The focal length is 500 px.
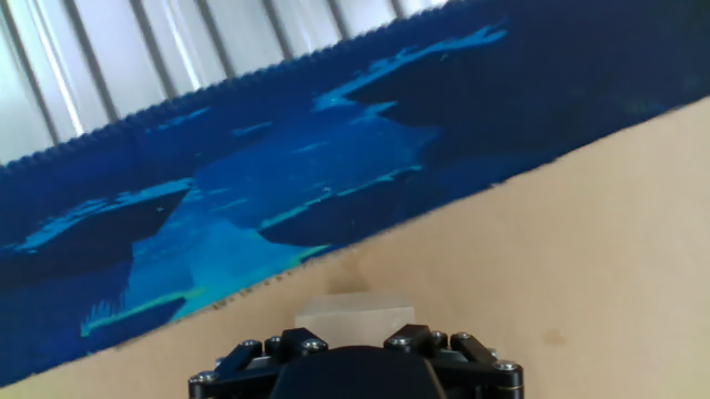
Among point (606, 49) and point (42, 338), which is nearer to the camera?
point (42, 338)

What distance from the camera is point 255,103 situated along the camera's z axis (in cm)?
33.1

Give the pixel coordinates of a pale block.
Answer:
(354,310)

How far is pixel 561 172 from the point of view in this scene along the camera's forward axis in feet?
1.116

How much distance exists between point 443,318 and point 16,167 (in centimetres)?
29.2

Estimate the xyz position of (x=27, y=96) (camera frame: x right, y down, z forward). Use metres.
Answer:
(-0.213, -0.070, 0.322)

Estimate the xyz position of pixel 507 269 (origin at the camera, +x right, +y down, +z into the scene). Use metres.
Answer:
(0.099, 0.042, 0.334)

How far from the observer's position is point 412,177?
33.6cm

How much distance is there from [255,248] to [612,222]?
24.0 centimetres

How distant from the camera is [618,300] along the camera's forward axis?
1.111 feet

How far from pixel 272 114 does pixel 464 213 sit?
0.144 m

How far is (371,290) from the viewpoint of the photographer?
0.328 metres

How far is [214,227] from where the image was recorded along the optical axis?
1.072 ft

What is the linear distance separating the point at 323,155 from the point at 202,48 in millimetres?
106

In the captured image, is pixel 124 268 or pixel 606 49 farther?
pixel 606 49

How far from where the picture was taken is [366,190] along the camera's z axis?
0.334 metres

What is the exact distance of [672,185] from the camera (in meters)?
0.344
